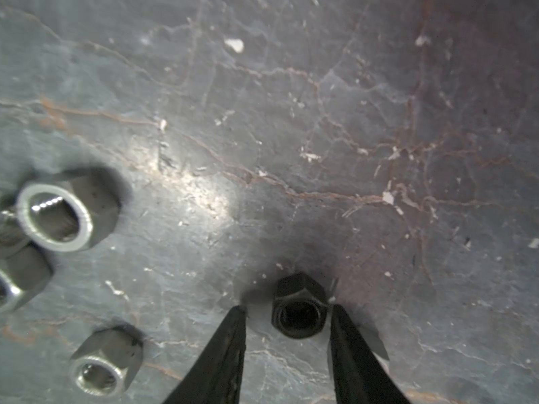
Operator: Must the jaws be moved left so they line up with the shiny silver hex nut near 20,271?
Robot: yes
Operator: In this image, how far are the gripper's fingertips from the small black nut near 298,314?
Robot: It's 0.8 cm.
